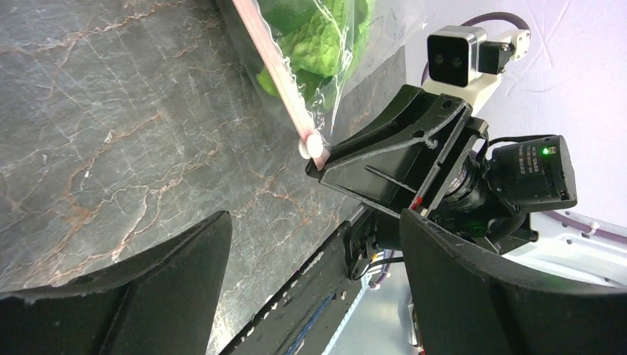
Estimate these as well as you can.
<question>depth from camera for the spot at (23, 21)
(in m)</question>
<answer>0.130 m</answer>
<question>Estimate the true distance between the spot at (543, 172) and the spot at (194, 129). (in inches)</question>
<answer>10.8 in</answer>
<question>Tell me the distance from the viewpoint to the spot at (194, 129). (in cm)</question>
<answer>20.5 cm</answer>
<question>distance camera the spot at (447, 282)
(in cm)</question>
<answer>9.3 cm</answer>
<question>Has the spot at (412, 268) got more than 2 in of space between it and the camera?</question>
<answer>Yes</answer>
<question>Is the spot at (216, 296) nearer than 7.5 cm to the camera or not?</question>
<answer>No</answer>
